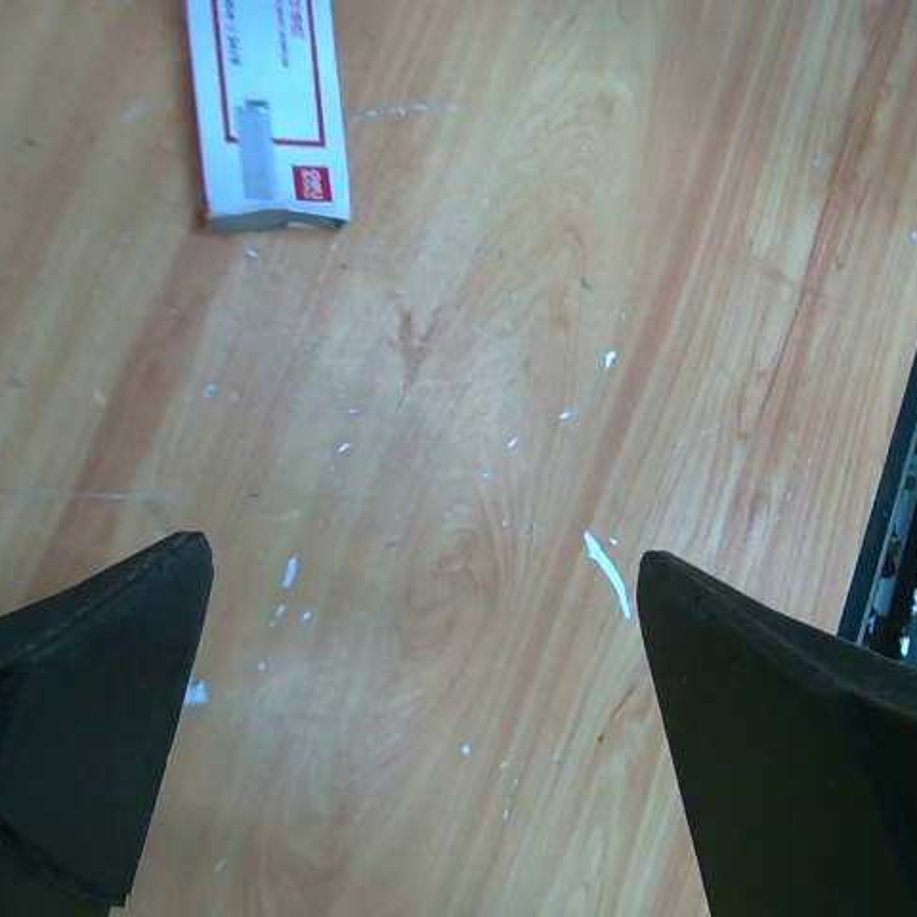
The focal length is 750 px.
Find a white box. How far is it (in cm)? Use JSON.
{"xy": [272, 128], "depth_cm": 19.4}
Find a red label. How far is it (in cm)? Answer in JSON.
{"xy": [310, 180], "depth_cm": 19.8}
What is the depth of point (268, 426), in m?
0.206
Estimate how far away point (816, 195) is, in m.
0.286
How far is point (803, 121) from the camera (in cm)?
28.4
